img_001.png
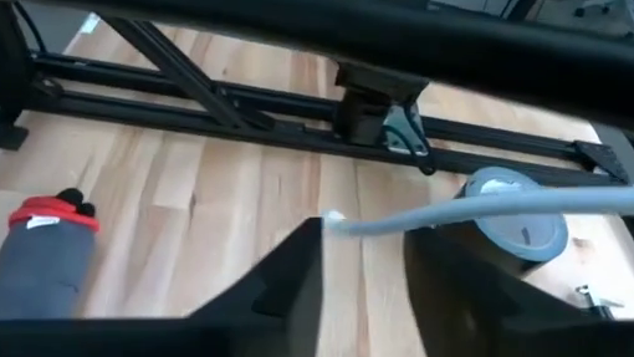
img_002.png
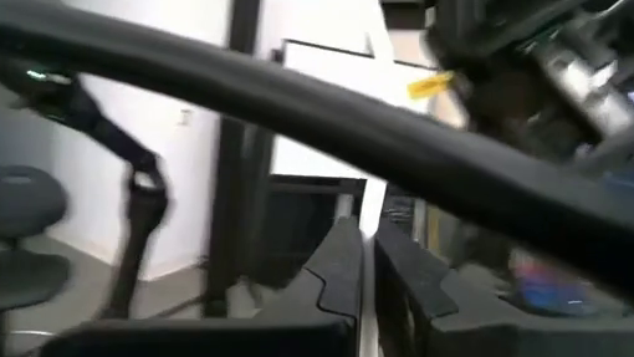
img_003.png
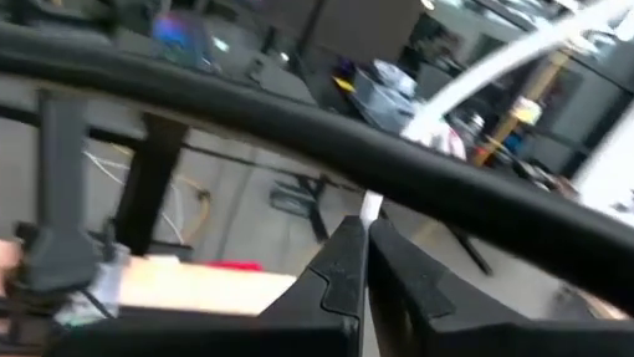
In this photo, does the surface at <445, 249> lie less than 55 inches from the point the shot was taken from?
no
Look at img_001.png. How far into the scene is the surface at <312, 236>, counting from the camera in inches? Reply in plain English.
Around 3.6 inches.
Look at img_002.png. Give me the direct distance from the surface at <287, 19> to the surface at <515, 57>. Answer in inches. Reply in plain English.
Best guess: 127.0 inches.
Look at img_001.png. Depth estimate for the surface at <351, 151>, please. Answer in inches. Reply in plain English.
It's about 18.5 inches away.
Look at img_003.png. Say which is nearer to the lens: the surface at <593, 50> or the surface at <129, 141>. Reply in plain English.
The surface at <129, 141> is closer.
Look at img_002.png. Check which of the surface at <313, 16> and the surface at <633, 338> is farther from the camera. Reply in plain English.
The surface at <313, 16> sits farther back.
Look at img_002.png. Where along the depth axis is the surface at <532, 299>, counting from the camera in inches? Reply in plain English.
Somewhere near 34.8 inches.
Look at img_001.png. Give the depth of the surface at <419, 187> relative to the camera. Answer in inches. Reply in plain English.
18.6 inches or so.
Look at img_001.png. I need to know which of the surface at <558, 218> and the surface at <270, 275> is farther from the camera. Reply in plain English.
Probably the surface at <558, 218>.
